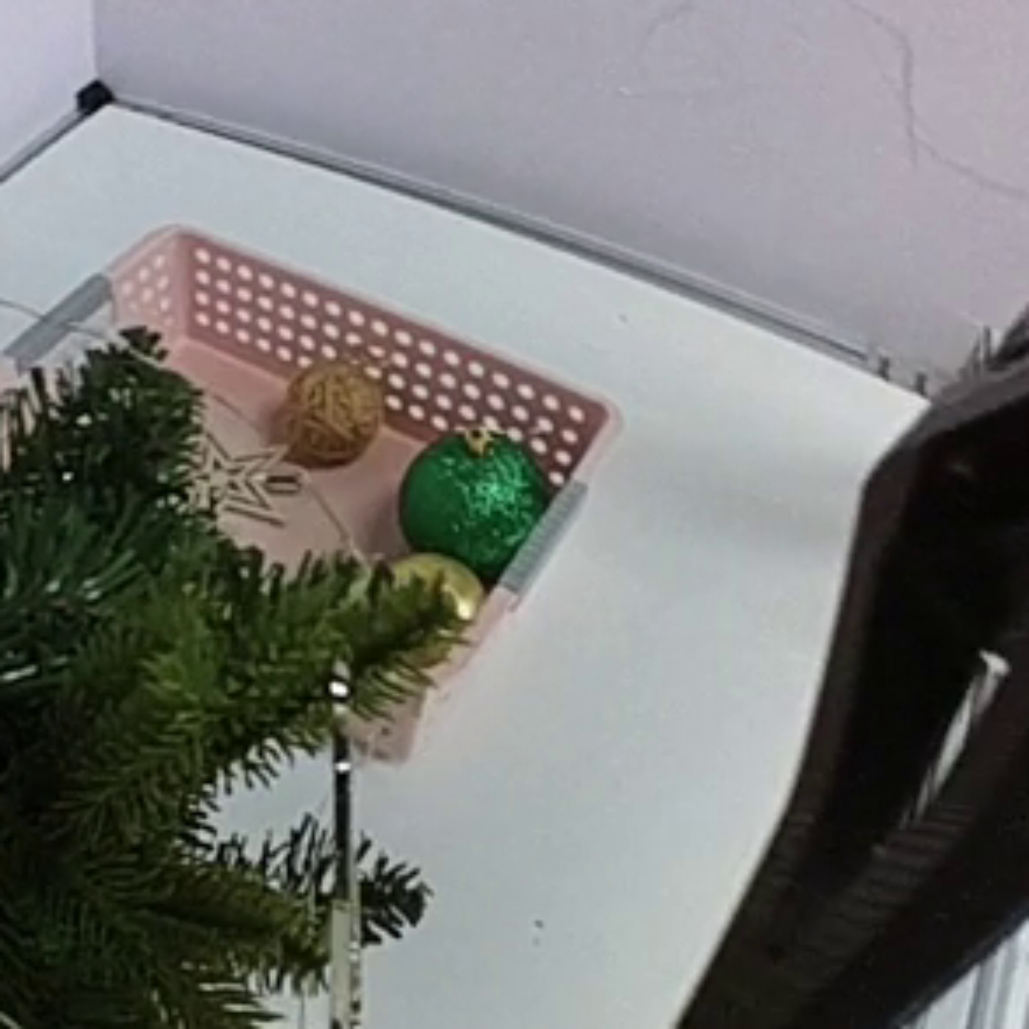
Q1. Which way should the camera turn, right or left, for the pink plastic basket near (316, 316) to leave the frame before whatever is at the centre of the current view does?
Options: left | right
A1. right

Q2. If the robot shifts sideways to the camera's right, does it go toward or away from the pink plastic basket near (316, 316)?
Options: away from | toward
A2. away from

